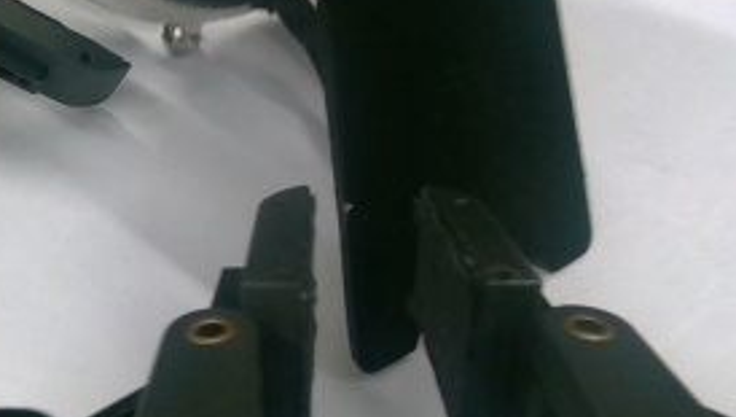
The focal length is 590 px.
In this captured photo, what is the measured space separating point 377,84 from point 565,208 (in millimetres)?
58

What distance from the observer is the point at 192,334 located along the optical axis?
0.216ft

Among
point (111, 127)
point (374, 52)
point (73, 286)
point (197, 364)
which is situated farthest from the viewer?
point (111, 127)

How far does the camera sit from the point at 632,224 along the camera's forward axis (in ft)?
0.523

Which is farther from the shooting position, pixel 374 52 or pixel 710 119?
pixel 710 119

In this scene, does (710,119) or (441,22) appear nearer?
(441,22)

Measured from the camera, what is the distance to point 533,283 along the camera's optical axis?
2.91 inches

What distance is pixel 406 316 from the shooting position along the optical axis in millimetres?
131

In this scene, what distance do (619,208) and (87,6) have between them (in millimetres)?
182

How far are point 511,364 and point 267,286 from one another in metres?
0.033

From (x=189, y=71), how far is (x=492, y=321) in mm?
141

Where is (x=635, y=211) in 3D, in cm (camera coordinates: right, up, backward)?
(7.0, -0.1, -16.2)

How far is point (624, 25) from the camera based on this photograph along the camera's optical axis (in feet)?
0.662

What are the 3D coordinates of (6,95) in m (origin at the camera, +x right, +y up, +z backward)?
(-0.112, 0.035, -0.171)

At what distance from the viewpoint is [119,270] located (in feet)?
0.468

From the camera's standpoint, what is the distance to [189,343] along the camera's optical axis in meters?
0.064

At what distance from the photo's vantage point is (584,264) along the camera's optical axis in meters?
0.152

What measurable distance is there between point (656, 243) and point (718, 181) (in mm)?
30

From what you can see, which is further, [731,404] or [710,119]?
[710,119]

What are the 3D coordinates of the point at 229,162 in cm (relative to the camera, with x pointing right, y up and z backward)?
(-3.9, 1.3, -16.3)

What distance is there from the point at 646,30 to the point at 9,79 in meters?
0.196

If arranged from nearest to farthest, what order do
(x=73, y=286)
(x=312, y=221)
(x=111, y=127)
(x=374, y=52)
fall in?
1. (x=312, y=221)
2. (x=374, y=52)
3. (x=73, y=286)
4. (x=111, y=127)

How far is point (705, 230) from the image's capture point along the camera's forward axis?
0.525 feet
